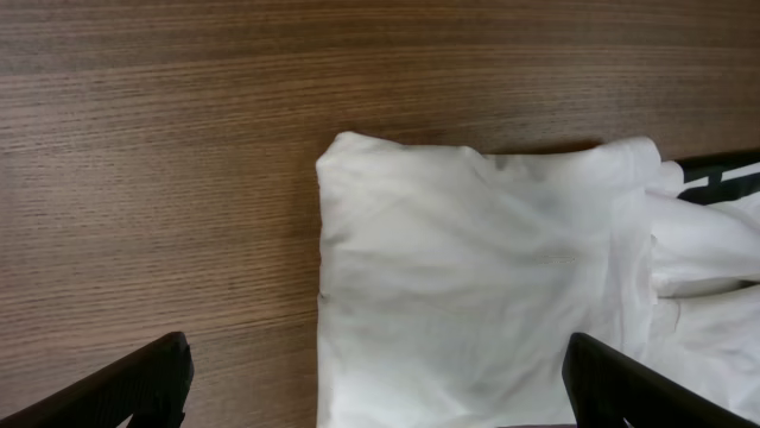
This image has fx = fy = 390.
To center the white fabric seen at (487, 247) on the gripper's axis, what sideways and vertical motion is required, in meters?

It's 0.064 m to the right and 0.048 m down in the gripper's frame.

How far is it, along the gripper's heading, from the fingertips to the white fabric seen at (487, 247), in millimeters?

About 130 mm, forward only.

